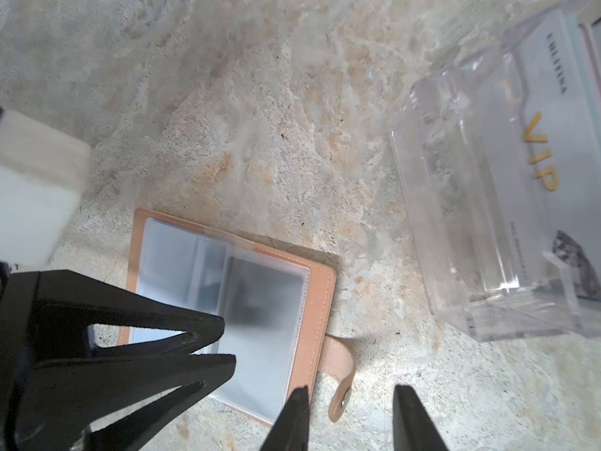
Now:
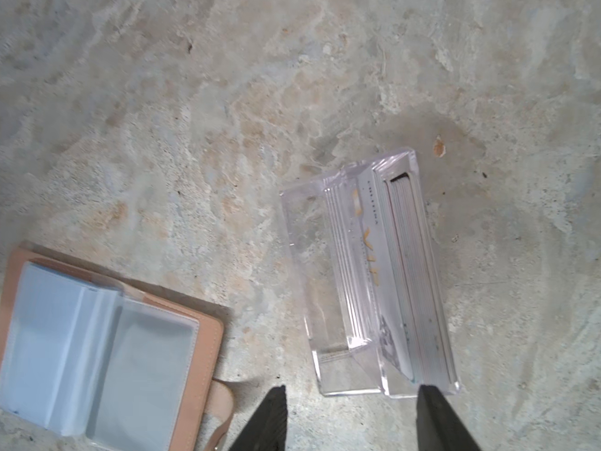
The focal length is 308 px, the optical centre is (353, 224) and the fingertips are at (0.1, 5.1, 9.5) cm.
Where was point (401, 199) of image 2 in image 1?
out of view
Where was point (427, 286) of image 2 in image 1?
out of view
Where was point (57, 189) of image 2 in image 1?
[170, 148]
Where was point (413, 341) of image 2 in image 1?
out of view
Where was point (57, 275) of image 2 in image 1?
[173, 228]
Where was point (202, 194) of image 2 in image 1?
[306, 134]
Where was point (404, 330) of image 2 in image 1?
out of view
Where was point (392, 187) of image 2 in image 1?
[593, 31]
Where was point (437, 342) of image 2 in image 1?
out of view
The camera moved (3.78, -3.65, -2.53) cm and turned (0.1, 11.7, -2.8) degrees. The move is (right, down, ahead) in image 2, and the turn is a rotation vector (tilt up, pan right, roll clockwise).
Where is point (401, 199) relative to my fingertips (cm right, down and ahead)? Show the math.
In image 1: out of view, so can't triangulate
Depth: about 13.1 cm
Right of the camera = (x - centre x) * depth / focal length = (401 - 353) * 13.1 / 308 = 2.0 cm
Down from the camera = (y - centre y) * depth / focal length = (199 - 224) * 13.1 / 308 = -1.1 cm
From the fingertips = (right, down, depth) - fingertips = (2.0, -1.1, 13.1) - (0.1, 5.1, 9.5) = (1.9, -6.2, 3.6) cm
Between the fingers? no
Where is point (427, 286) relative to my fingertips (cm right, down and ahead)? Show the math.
In image 1: out of view, so can't triangulate
Depth: about 13.1 cm
Right of the camera = (x - centre x) * depth / focal length = (427 - 353) * 13.1 / 308 = 3.1 cm
Down from the camera = (y - centre y) * depth / focal length = (286 - 224) * 13.1 / 308 = 2.6 cm
From the fingertips = (right, down, depth) - fingertips = (3.1, 2.6, 13.1) - (0.1, 5.1, 9.5) = (3.0, -2.5, 3.6) cm
Between the fingers? no
